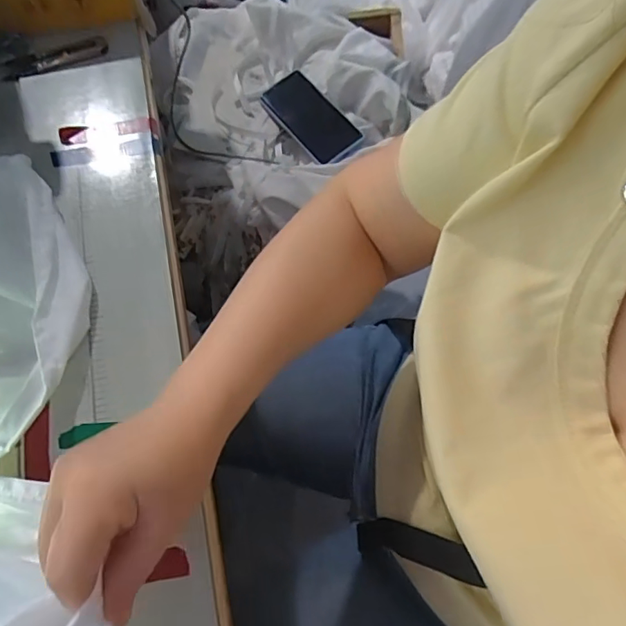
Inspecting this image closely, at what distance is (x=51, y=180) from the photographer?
0.433 meters

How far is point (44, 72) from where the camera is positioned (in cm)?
49.4

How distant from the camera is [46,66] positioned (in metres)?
0.495

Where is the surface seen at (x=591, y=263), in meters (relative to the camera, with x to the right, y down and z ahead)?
(0.118, -0.020, 0.234)

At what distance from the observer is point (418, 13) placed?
5.232 feet

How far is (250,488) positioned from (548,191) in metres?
0.477

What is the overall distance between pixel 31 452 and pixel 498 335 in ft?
0.982

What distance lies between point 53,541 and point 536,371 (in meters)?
0.239

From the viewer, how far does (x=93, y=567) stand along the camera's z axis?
0.722 feet

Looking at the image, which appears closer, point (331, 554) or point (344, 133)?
point (331, 554)

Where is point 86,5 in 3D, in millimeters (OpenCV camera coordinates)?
(-223, -300, 502)

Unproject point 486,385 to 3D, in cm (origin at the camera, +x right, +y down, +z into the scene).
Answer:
(8.4, 3.6, 26.0)

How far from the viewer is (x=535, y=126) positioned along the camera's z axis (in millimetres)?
230

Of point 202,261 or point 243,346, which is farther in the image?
point 202,261

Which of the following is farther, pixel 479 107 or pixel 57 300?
pixel 57 300

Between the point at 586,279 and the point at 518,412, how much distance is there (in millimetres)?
68

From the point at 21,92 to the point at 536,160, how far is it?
47.5 centimetres

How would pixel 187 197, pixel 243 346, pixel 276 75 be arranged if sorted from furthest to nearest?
pixel 276 75
pixel 187 197
pixel 243 346

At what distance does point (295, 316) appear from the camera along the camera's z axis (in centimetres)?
32.9

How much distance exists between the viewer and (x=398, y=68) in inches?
31.15

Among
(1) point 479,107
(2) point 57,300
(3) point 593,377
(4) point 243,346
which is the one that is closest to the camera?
(3) point 593,377

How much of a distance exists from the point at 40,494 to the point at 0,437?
6.2 centimetres

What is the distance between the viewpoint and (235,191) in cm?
72.2
